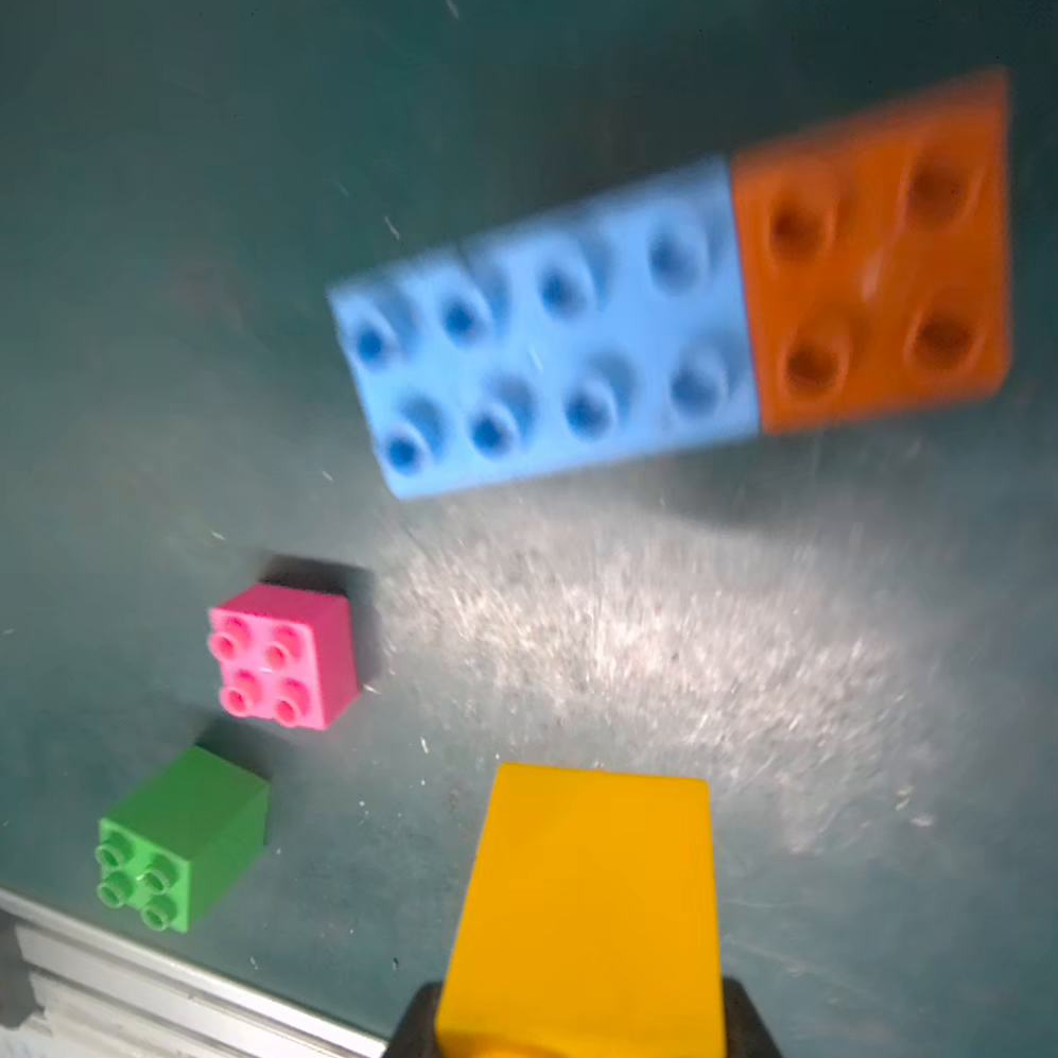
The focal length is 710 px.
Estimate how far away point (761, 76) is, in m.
0.14
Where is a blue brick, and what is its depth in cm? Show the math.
Location: (547, 347)
Edge pixels: (351, 367), (743, 296)
Span in the image = sqrt((743 - 351)**2 + (367 - 296)**2) = 398 px
Physical span ~ 6.3 cm
Distance = focal length * physical span / span in the image = 710 * 6.3 / 398 = 11.2 cm
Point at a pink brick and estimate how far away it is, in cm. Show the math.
Location: (278, 629)
Edge pixels: (213, 653), (354, 660)
Span in the image = sqrt((354 - 213)**2 + (660 - 653)**2) = 141 px
Physical span ~ 3.8 cm
Distance = focal length * physical span / span in the image = 710 * 3.8 / 141 = 19.1 cm
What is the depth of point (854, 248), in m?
0.09
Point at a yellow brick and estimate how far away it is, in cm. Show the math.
Location: (582, 1033)
Edge pixels: (447, 980), (720, 1002)
Span in the image = sqrt((720 - 447)**2 + (1002 - 980)**2) = 274 px
Physical span ~ 3.0 cm
Distance = focal length * physical span / span in the image = 710 * 3.0 / 274 = 7.8 cm
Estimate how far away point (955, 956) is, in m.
0.20
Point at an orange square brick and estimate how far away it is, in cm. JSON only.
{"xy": [872, 205], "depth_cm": 9.0}
